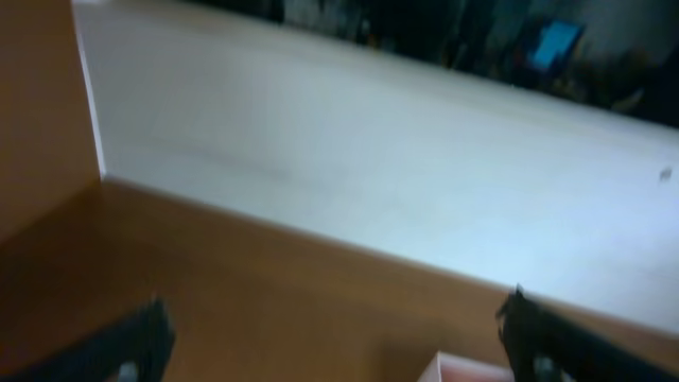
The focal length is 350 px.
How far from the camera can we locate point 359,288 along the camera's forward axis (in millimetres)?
657

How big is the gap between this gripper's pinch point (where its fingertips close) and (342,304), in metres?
0.55

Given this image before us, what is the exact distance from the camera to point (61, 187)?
0.68 metres

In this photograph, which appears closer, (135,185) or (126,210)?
(126,210)

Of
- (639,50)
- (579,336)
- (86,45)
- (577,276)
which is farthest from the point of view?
(577,276)

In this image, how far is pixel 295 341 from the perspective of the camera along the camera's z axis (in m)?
0.54

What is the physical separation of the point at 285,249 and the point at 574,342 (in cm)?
66.1

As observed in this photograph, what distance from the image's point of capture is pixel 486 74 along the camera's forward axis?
0.60 metres

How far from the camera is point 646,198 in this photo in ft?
1.97

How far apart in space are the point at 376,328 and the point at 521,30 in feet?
1.86

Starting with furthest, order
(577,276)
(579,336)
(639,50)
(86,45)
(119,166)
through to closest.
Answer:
(119,166) > (577,276) > (86,45) > (639,50) > (579,336)

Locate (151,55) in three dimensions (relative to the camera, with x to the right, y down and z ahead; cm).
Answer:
(-34.4, -24.7, 61.9)

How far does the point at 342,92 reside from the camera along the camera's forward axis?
597 millimetres

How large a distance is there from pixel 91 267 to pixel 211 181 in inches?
10.57

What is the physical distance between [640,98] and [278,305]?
0.70m

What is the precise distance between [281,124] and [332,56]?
0.16m

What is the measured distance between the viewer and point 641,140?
55.3 cm

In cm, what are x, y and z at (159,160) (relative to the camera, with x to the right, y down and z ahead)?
(-39.1, -6.7, 74.1)

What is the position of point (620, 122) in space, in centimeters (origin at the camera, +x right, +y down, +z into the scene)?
(44.9, -11.1, 54.8)

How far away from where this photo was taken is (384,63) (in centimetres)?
56.0

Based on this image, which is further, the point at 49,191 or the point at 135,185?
the point at 135,185

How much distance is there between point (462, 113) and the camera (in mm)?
580

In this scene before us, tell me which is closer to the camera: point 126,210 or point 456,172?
point 456,172

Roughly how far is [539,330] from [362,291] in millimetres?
597

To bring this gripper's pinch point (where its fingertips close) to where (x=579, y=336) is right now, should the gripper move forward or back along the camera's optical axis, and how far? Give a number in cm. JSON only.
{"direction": "back", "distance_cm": 2.7}

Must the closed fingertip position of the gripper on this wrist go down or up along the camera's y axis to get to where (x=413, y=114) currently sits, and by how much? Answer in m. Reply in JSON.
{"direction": "up", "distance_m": 0.168}

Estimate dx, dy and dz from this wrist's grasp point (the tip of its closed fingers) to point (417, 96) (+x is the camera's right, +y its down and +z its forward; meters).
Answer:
(0.130, -0.195, 0.484)
